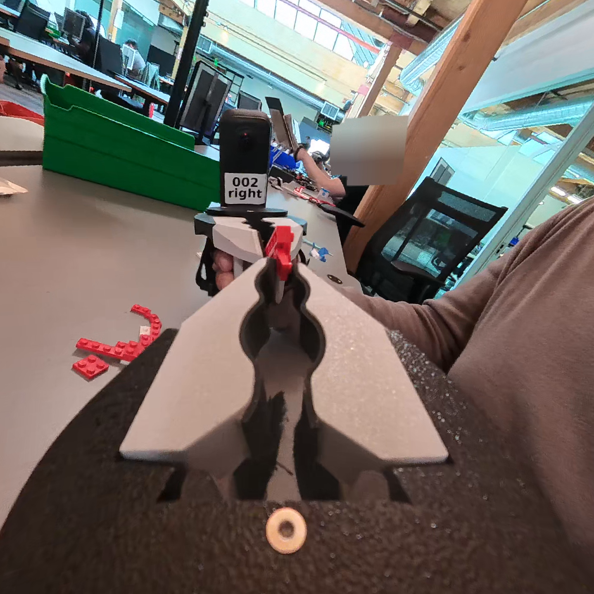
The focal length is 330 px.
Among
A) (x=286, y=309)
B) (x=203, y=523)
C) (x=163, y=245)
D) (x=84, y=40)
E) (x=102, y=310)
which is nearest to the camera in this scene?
(x=203, y=523)

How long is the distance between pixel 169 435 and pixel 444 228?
5.047 ft

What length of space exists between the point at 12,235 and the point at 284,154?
8.116 feet

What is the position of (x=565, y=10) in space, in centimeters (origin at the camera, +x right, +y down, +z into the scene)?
(272.1, -290.7, 355.7)

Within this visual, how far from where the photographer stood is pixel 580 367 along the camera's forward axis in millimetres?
258

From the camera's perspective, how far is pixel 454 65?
4.993 ft

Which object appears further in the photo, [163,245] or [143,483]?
[163,245]

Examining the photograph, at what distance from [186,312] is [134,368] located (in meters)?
0.27

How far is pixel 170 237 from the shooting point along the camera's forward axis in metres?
0.48

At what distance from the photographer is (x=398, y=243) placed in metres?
1.56

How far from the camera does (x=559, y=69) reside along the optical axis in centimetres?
320.0

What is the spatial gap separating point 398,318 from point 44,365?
1.136 ft

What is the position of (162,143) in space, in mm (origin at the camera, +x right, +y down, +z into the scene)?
(-217, -244, 525)

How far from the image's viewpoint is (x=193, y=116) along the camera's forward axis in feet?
5.74

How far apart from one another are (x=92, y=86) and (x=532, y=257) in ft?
16.29

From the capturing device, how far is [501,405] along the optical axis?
29.0 centimetres

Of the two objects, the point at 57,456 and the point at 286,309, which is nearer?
the point at 57,456

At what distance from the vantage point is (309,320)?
0.10m

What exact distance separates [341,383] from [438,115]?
1.87 meters

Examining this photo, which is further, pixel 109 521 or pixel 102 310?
pixel 102 310

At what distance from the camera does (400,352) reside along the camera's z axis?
0.09 m

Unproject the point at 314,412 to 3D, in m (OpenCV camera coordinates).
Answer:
(0.003, 0.025, 0.072)

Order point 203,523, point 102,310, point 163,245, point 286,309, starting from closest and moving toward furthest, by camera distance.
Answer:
point 203,523, point 102,310, point 286,309, point 163,245
